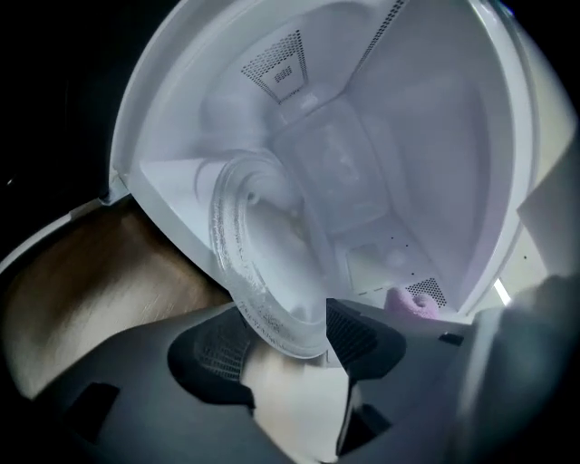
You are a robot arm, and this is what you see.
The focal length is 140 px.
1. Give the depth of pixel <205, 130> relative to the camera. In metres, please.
That's 0.081 metres.
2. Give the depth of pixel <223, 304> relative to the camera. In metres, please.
That's 0.113 metres.
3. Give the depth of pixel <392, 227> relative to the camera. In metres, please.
That's 0.255 metres.
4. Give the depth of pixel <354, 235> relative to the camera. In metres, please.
That's 0.313 metres.
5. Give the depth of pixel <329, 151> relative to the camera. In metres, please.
That's 0.253 metres.
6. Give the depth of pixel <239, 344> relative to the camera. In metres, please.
That's 0.077 metres.
